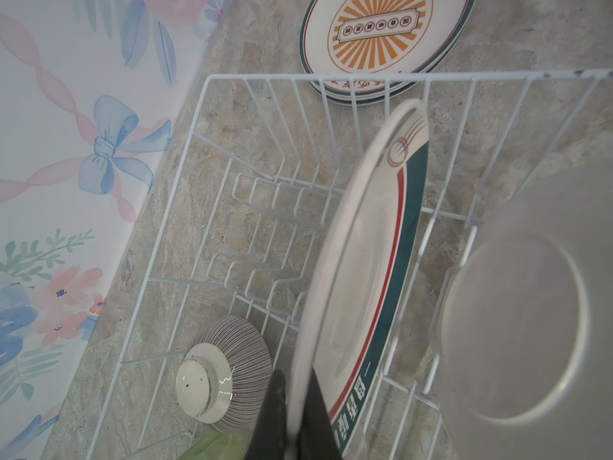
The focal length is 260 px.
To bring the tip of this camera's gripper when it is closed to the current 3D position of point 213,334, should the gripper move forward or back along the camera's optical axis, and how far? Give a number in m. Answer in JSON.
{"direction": "forward", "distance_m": 0.172}

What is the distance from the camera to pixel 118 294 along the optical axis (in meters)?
0.425

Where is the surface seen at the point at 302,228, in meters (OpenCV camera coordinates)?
(-0.006, -0.001, 0.313)

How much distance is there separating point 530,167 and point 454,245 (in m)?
0.086

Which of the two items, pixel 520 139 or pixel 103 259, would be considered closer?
pixel 520 139

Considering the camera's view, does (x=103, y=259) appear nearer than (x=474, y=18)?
No

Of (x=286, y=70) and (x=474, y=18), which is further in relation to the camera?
(x=286, y=70)

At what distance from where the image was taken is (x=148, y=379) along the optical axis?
14.53 inches

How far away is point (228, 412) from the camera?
23.5 centimetres

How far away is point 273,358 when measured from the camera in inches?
11.80

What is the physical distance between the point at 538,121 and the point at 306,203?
0.734 feet

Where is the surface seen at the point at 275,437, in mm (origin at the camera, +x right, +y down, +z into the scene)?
(-8, 49, 63)

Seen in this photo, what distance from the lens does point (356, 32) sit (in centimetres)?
30.8

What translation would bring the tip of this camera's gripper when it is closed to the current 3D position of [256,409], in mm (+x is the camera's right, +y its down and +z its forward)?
(-42, 111, 152)

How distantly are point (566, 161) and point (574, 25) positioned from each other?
0.381 feet

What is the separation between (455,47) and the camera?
0.283m

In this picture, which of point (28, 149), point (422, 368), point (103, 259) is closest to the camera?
point (422, 368)

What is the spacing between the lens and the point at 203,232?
0.374 meters

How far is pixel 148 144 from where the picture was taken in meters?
0.438

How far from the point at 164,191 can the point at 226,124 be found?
0.493 ft

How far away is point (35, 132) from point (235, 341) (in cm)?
36.9

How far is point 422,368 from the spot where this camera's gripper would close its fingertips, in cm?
20.2

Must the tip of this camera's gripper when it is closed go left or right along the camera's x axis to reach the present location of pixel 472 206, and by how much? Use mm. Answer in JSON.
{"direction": "right", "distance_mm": 158}

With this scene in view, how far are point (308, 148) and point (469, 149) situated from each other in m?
0.170

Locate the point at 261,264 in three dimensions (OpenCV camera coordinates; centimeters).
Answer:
(-5.9, 4.2, 32.8)

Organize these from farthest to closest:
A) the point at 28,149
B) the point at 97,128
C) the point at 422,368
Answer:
the point at 97,128, the point at 28,149, the point at 422,368

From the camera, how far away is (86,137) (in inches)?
14.22
